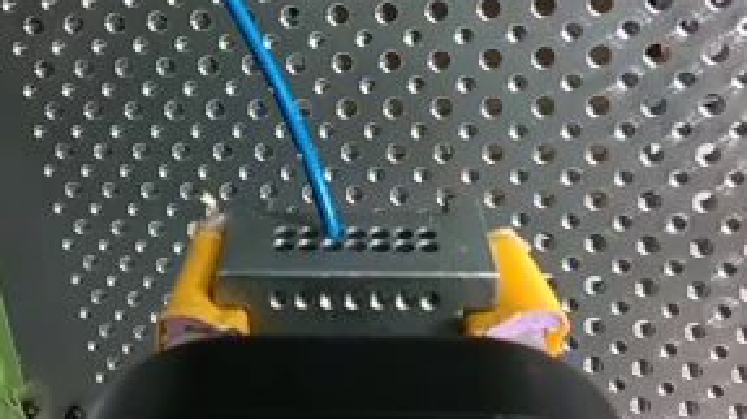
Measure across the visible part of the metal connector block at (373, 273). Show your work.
Physical size ~ 3.9 cm
Opposite edges: (217, 270), (495, 276)
Size in pixels = sqrt((495 - 217)**2 + (276 - 270)**2) = 278 px
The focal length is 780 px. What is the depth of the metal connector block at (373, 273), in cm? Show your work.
Distance from the camera = focal length * physical size / size in pixels = 780 * 3.9 / 278 = 10.9 cm
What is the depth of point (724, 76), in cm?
28.9
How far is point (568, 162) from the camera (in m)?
0.316
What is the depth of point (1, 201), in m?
0.393
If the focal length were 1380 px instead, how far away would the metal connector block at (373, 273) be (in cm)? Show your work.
Distance from the camera = focal length * physical size / size in pixels = 1380 * 3.9 / 278 = 19.4 cm
